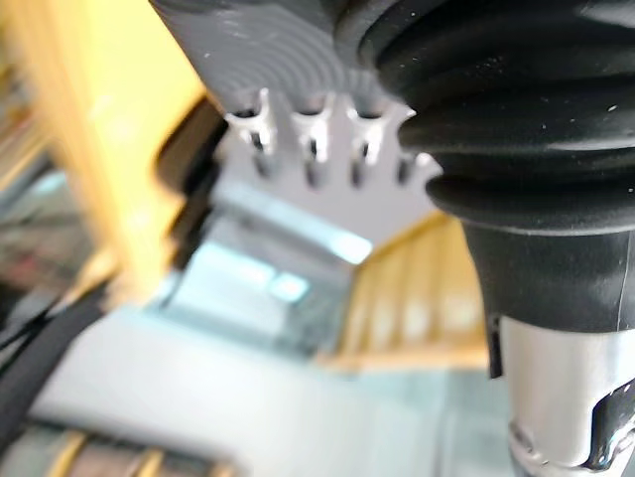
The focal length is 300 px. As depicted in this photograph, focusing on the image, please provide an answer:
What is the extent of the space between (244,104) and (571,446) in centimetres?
16.1

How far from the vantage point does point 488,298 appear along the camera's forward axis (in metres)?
0.10

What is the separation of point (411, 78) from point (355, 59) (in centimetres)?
1.9

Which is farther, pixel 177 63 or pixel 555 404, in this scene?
pixel 177 63

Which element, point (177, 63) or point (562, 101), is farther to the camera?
point (177, 63)

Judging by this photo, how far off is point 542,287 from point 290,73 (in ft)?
0.30

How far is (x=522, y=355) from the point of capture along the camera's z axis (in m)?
0.09

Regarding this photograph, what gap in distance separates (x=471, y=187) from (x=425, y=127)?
0.64 inches

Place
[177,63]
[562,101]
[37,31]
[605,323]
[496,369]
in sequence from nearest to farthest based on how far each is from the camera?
1. [562,101]
2. [605,323]
3. [496,369]
4. [37,31]
5. [177,63]

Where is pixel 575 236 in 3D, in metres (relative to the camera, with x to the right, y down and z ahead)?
(0.050, -0.002, 0.061)

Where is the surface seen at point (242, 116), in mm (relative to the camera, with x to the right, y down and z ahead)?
(-35, -54, 123)

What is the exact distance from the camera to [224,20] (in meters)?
0.07

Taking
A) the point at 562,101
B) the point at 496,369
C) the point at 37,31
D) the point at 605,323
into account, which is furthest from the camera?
the point at 37,31

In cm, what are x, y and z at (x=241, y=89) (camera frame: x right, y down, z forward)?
(-3.0, -5.4, 10.4)

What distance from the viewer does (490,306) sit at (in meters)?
0.10

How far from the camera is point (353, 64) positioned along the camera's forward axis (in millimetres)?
78

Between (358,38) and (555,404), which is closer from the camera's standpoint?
(358,38)

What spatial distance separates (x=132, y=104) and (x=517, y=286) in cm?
38.4

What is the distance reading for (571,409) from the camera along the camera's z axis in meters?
0.09

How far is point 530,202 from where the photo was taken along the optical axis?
0.05 meters

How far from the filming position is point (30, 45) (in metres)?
0.20

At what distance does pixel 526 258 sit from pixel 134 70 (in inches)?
14.01

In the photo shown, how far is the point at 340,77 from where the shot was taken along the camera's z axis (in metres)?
0.09
